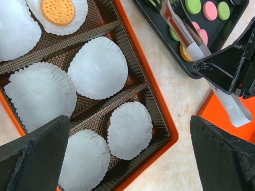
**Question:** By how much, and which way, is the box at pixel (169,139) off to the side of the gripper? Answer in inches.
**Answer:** Right by 2.7 in.

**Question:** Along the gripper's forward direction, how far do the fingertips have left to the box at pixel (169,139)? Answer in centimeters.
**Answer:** About 9.8 cm.

